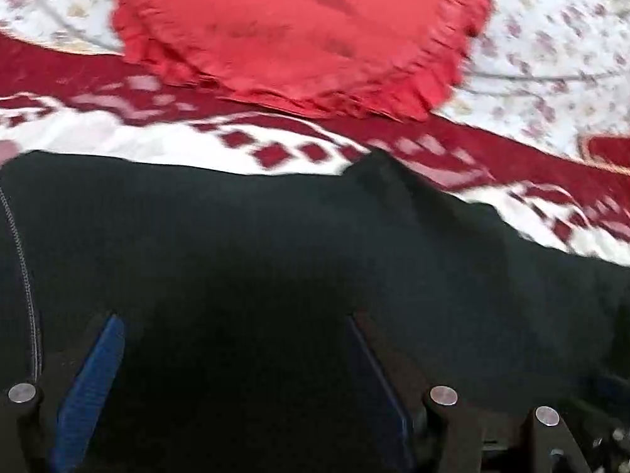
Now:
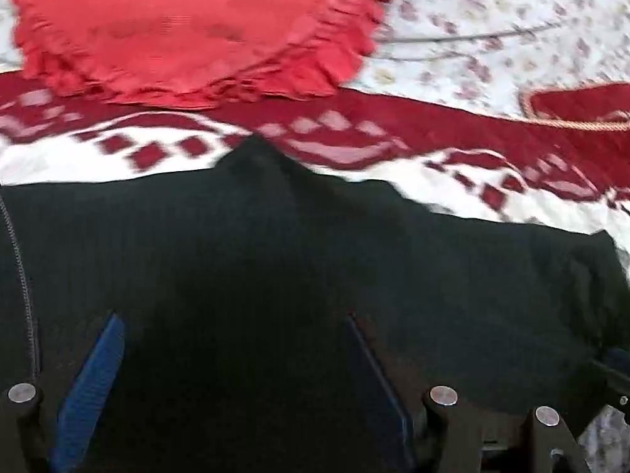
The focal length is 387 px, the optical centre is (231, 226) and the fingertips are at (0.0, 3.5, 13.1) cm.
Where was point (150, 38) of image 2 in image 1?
[268, 42]
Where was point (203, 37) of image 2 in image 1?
[318, 49]
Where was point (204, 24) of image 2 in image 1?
[320, 37]
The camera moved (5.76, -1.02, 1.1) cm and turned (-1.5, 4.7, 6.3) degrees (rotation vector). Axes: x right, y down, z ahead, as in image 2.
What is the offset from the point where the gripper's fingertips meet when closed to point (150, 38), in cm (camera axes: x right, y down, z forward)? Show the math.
Same point in image 1: (268, 42)
Lens distortion: too large to triangulate
Estimated depth ≈ 29.8 cm
Right of the camera ≈ -6.9 cm
Down from the camera ≈ -16.1 cm
Offset = (right, down, depth) - fingertips = (-6.9, -16.1, 29.8) - (0.0, 3.5, 13.1) = (-6.9, -19.6, 16.7) cm
Between the fingers? no
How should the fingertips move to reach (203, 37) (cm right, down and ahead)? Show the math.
Same point in image 1: (318, 49)
Lens distortion: too large to triangulate
Estimated depth ≈ 30.2 cm
Right of the camera ≈ -2.4 cm
Down from the camera ≈ -16.1 cm
Offset = (right, down, depth) - fingertips = (-2.4, -16.1, 30.2) - (0.0, 3.5, 13.1) = (-2.4, -19.6, 17.1) cm
Between the fingers? no
